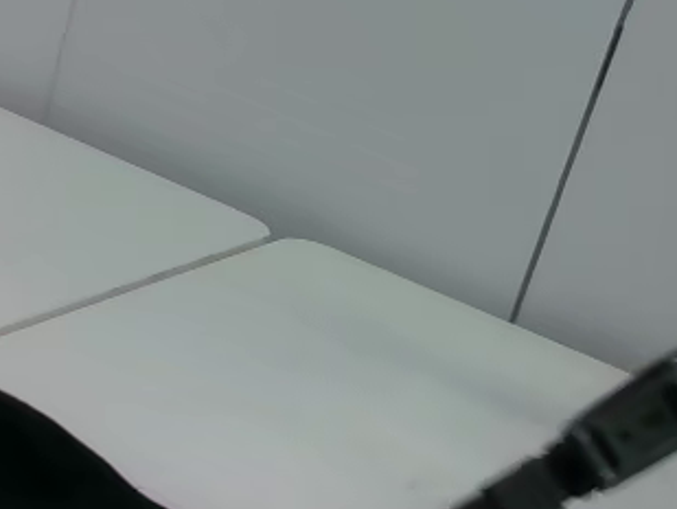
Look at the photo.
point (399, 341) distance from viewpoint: 778 millimetres
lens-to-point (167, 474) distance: 539 millimetres
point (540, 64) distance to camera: 878 millimetres
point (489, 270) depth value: 916 millimetres
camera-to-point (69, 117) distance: 992 millimetres
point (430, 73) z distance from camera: 902 millimetres
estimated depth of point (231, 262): 822 millimetres
